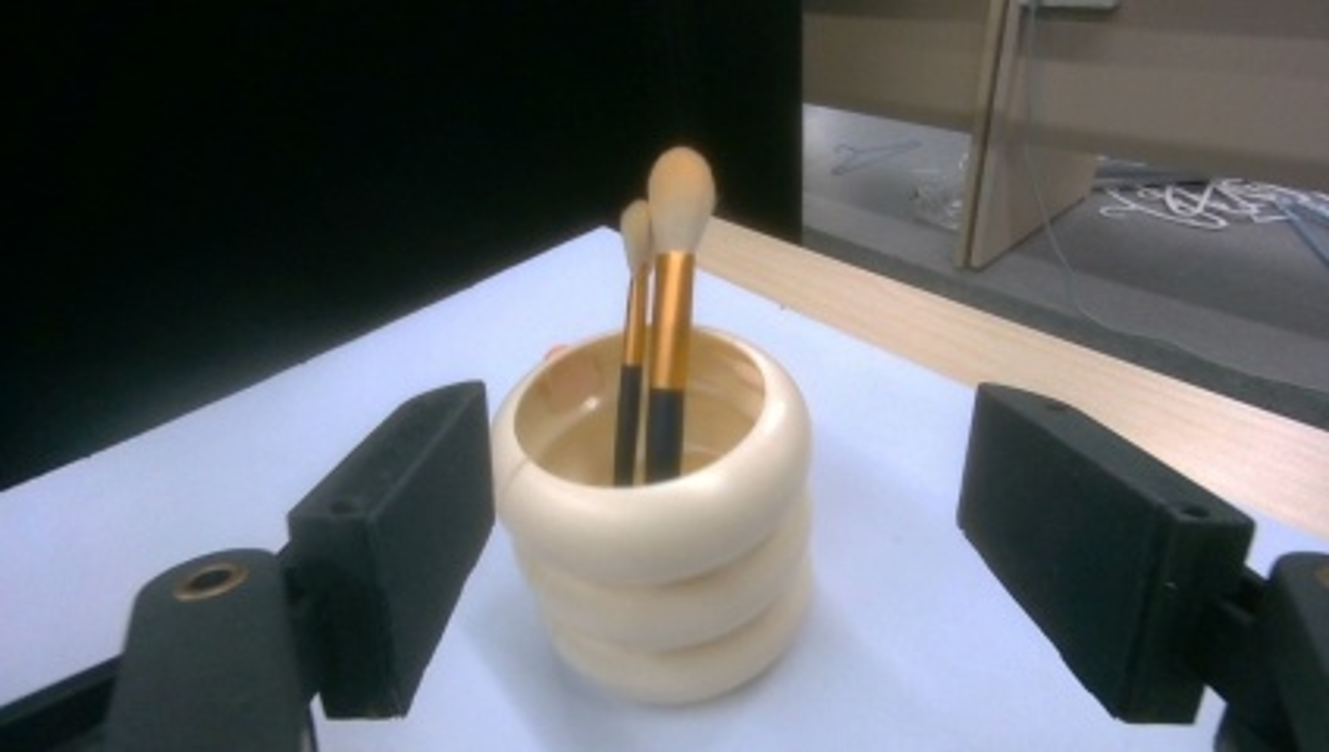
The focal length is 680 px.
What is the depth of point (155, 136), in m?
0.377
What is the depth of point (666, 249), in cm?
22.4
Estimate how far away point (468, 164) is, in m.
0.506
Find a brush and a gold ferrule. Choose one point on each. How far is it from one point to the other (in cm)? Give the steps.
Brush: at (681, 186), depth ≈ 22.2 cm
Gold ferrule: at (675, 261), depth ≈ 22.3 cm
Gap in the image plane ≈ 2.4 cm
Depth gap = 22.3 − 22.2 = 0.1 cm
Straight-line distance = √(gap in the image plane² + depth gap²) = √(2.4² + 0.1²) = 2.4 cm
